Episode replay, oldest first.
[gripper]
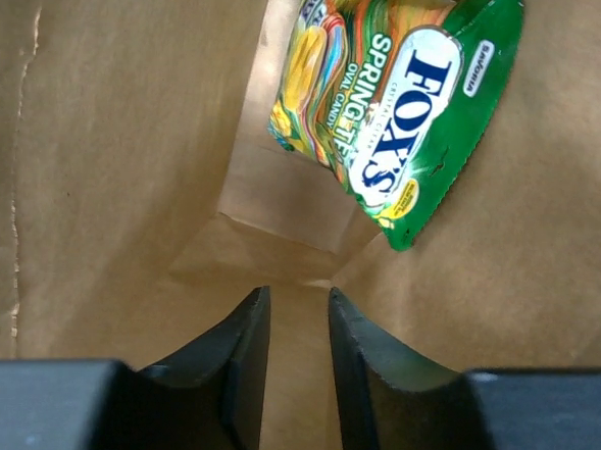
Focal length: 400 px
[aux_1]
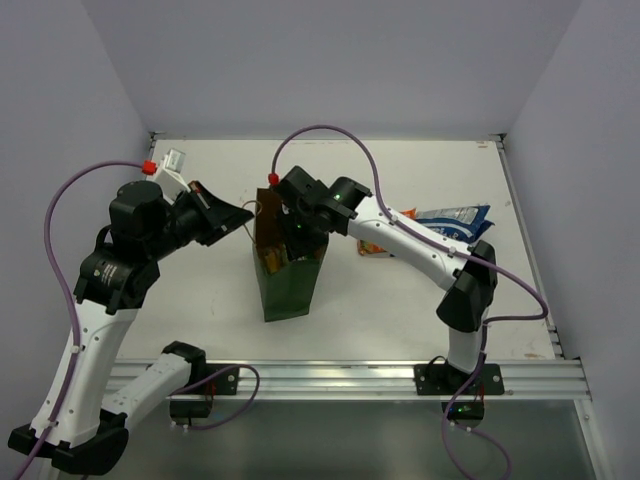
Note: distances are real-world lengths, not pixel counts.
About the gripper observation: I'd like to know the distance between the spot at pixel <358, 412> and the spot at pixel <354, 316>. Close to 41 mm.
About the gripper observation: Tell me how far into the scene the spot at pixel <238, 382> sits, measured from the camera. The spot at pixel <238, 382> sits about 72 mm away.
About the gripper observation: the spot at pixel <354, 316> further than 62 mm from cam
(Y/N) Y
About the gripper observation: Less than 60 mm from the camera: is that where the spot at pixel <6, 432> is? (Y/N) Y
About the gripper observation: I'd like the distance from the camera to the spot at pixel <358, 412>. The spot at pixel <358, 412> sits about 67 mm away.
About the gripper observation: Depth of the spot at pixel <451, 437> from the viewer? Estimated at 36 mm.
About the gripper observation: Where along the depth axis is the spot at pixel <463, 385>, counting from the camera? Its depth is about 33 mm.
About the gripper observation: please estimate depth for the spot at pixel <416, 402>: It's 45 mm away.
